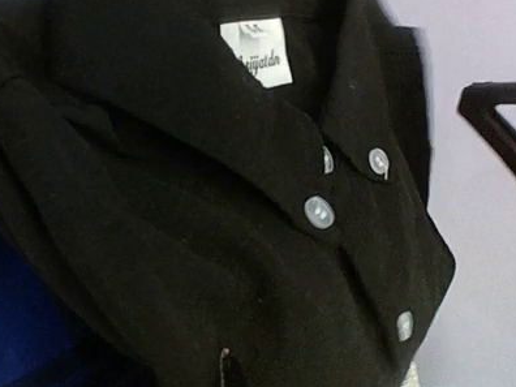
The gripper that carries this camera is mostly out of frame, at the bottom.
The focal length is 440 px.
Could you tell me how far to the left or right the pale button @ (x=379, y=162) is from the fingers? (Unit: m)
0.077 m right
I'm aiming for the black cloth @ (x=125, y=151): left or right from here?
left
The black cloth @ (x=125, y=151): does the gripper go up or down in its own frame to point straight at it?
up
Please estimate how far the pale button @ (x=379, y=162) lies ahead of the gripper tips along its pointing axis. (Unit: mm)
about 98 mm
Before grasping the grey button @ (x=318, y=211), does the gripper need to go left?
no
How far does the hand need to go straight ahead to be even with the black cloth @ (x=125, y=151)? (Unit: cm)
about 5.3 cm
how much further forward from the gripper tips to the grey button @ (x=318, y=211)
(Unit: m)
about 0.069 m
